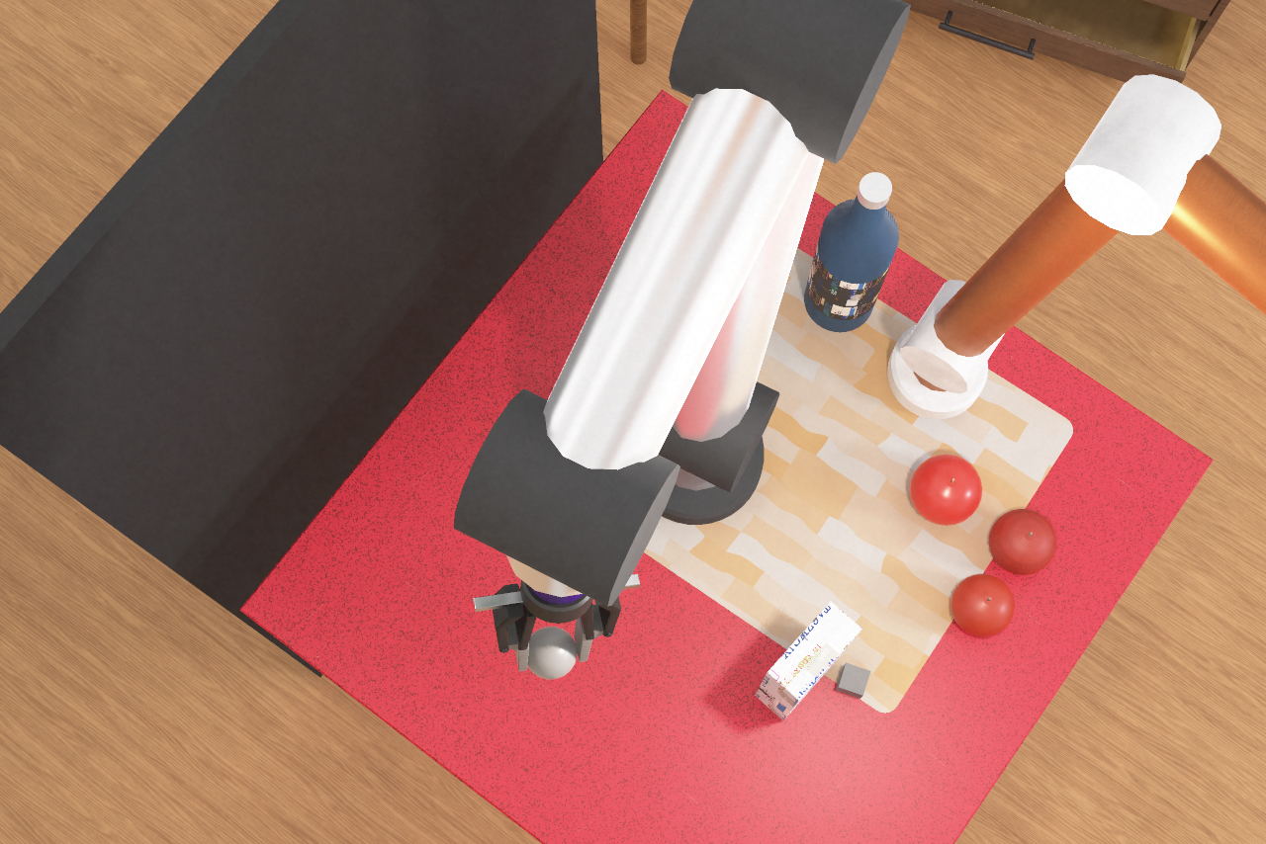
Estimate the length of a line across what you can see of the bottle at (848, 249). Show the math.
True size ≈ 7.2 cm
Edges: (819, 240), (890, 263)
Size in pixels = √((890 − 819)² + (263 − 240)²) = 75 px
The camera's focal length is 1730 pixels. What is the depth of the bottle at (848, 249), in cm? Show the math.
Distance from the camera = focal length × true size / size in pixels = 1730 × 7.2 / 75 = 166.1 cm
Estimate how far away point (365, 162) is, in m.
1.618
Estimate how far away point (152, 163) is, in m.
1.299
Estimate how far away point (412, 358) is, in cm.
210.6
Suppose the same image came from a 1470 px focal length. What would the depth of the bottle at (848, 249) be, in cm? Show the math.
Distance from the camera = focal length × true size / size in pixels = 1470 × 7.2 / 75 = 141.1 cm
